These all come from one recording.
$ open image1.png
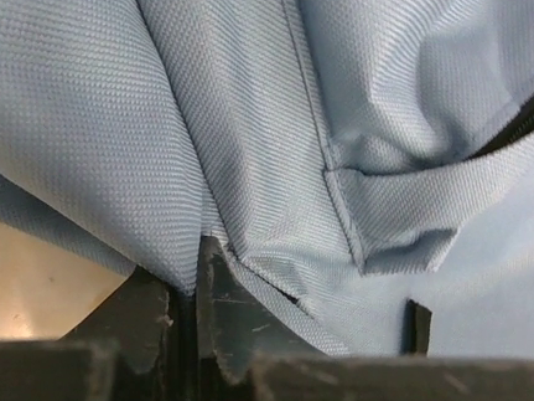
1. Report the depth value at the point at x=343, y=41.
0.147 m
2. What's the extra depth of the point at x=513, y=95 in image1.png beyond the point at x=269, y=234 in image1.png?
0.032 m
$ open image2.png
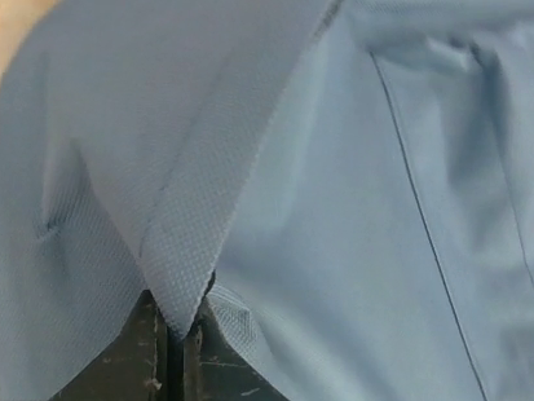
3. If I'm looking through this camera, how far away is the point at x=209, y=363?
0.094 m
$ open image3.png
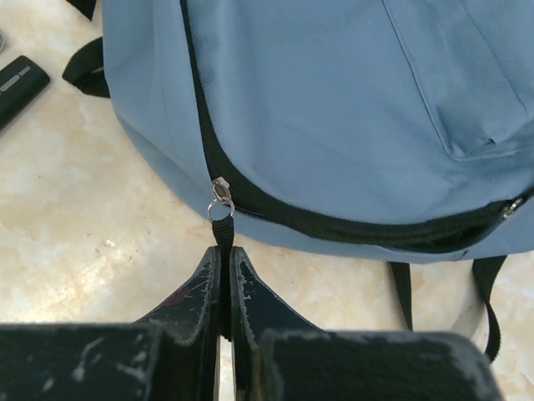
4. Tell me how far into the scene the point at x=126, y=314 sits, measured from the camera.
0.225 m
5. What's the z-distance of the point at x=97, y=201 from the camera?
0.231 m
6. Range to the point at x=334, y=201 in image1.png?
0.169 m
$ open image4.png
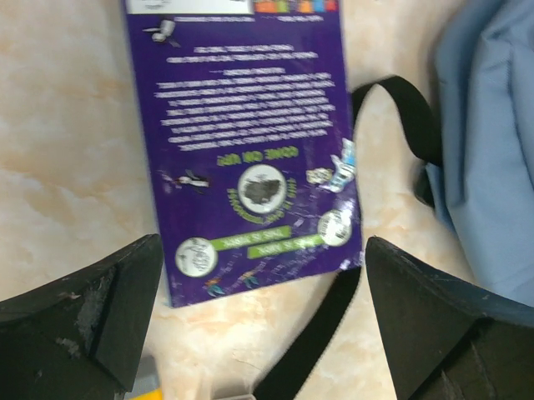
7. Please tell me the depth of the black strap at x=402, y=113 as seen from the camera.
0.277 m
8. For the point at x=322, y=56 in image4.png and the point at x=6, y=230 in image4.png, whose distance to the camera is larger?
The point at x=322, y=56 in image4.png
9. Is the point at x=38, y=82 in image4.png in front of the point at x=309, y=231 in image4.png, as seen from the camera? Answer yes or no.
Yes
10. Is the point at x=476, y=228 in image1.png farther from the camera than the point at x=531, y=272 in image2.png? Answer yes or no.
No
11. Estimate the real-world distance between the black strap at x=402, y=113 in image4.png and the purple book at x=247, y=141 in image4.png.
0.135 m
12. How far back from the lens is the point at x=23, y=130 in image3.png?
0.224 m
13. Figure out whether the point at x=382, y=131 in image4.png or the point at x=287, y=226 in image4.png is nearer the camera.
The point at x=287, y=226 in image4.png
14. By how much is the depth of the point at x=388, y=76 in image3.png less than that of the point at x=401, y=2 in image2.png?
0.063 m
